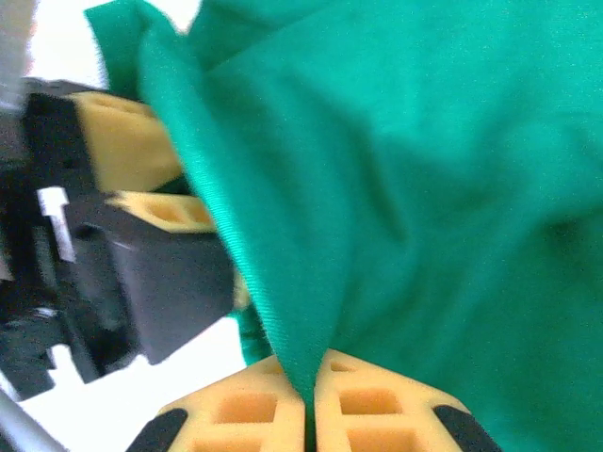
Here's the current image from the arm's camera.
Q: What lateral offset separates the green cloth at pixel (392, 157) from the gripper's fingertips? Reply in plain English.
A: Probably 42 millimeters right.
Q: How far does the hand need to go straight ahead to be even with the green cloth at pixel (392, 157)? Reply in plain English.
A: It's 103 millimeters.
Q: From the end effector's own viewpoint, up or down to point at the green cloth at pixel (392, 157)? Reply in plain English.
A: Should be up.
